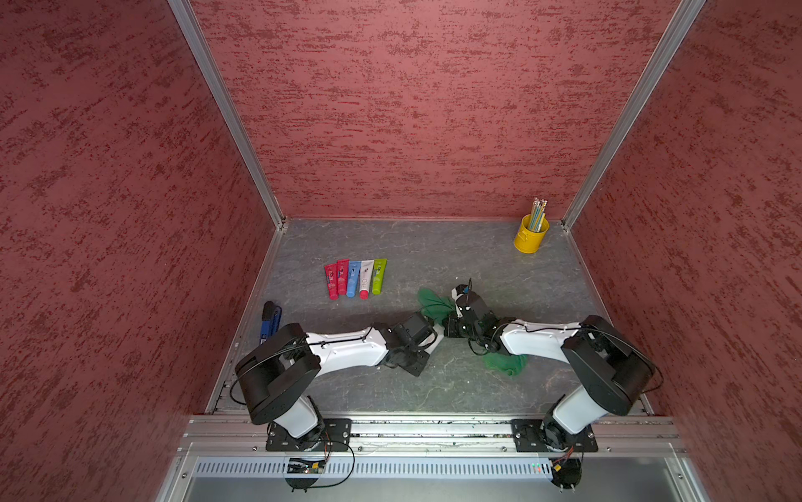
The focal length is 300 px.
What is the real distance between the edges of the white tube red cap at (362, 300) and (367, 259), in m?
0.158
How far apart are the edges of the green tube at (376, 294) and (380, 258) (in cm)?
14.4
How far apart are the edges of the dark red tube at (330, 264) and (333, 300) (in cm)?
14.4
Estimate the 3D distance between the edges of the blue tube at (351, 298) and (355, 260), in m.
0.147
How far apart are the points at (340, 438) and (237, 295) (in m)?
0.556
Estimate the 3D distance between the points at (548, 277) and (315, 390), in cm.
83.3
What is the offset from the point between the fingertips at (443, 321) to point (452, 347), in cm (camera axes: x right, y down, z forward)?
2.4, 6.9, -3.4
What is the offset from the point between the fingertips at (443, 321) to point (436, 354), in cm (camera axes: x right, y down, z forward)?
-2.4, 8.4, -4.5
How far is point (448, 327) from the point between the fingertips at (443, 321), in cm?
10.9
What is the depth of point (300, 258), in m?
1.110
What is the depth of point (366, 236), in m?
1.184
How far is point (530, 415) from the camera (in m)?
0.805
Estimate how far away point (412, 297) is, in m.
1.013
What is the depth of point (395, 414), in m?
0.797
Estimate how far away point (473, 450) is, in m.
0.745
